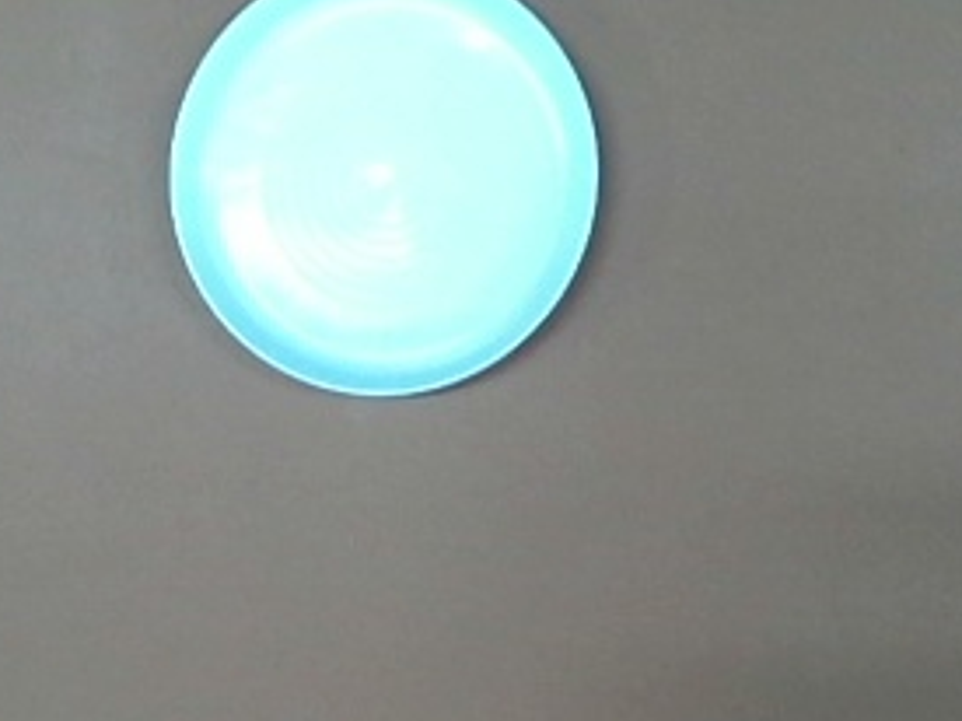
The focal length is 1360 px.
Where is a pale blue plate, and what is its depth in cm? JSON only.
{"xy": [383, 148], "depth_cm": 58.9}
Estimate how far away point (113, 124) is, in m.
0.609
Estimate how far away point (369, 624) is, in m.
0.625
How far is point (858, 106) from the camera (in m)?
0.571
